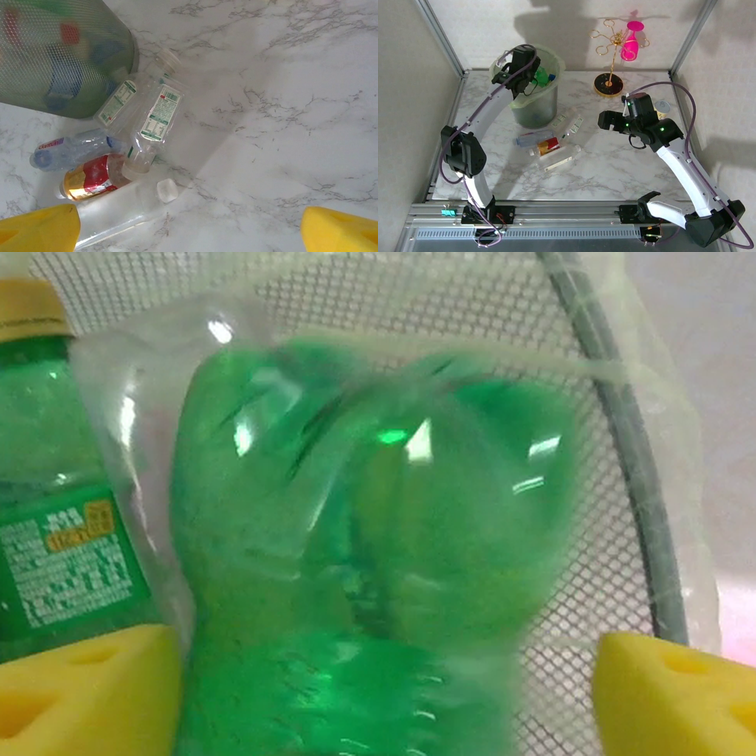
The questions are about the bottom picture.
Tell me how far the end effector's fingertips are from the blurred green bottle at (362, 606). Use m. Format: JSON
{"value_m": 0.008}
